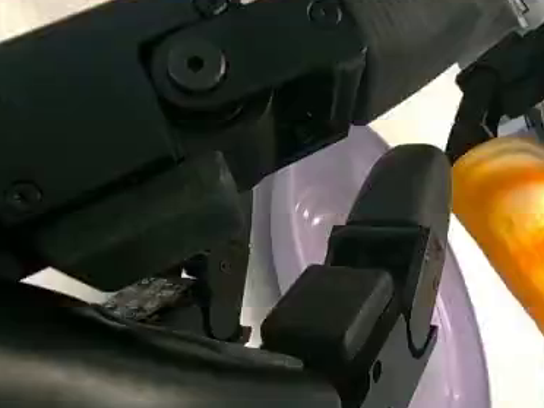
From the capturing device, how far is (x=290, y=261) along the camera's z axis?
0.25 meters

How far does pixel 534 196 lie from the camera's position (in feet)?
0.71

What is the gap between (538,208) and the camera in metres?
0.22

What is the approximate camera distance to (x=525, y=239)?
216mm

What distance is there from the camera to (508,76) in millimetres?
271
